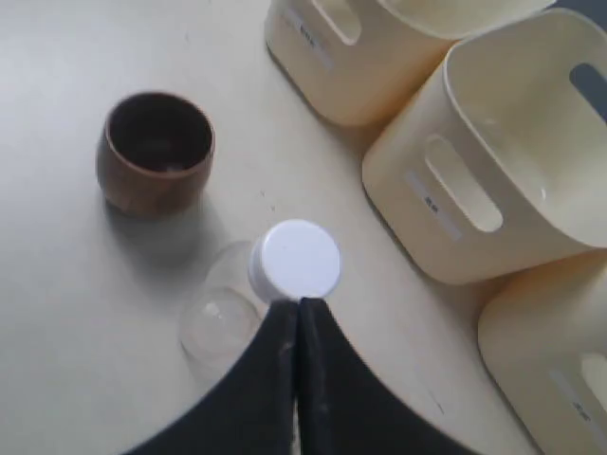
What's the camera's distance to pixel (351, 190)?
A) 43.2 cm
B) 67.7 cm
A
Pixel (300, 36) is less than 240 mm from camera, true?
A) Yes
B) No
B
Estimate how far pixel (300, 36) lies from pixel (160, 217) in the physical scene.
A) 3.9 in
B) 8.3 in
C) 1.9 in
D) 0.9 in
B
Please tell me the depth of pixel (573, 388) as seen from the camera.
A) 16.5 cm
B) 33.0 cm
B
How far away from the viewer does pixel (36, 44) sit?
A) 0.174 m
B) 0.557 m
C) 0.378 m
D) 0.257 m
C
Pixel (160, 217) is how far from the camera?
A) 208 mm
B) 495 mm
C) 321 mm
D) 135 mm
C
